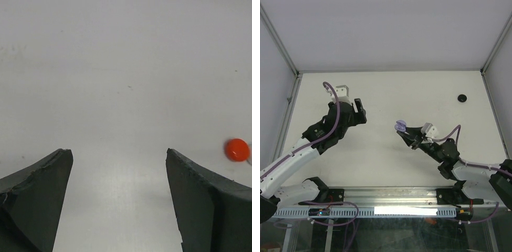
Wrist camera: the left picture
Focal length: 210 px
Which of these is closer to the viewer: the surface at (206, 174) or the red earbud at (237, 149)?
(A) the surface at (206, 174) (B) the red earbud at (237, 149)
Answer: A
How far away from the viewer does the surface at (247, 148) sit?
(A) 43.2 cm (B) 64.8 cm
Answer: A
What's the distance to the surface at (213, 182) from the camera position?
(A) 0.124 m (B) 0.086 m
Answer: B
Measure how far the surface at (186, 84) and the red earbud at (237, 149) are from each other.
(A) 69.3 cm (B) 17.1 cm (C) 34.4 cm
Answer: B
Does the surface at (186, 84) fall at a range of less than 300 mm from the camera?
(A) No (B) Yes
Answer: A
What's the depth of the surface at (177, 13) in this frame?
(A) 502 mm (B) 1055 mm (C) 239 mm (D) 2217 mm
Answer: A
